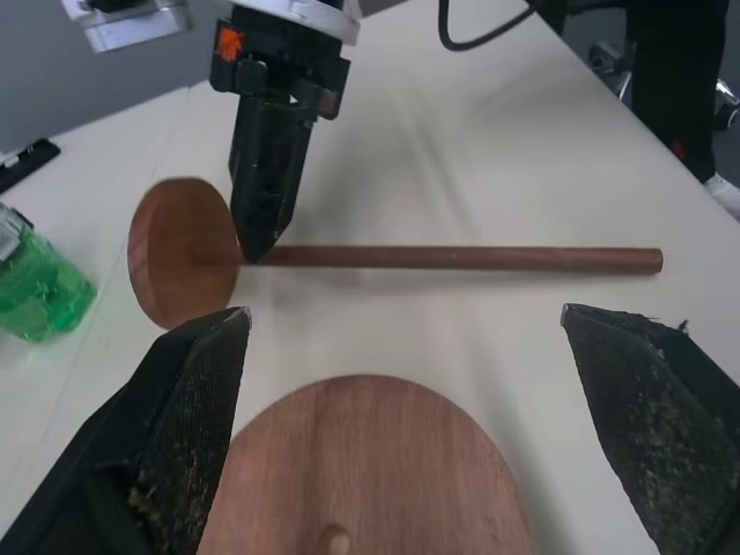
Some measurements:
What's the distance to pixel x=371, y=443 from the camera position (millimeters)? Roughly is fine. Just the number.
193
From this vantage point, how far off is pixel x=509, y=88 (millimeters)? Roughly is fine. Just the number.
341
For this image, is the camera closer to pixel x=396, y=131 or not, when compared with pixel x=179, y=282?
no
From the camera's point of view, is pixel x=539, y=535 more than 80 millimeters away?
yes
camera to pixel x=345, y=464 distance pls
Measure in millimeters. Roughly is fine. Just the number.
190
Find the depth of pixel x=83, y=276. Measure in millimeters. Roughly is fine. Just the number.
354
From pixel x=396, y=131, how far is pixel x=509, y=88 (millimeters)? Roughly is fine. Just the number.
90
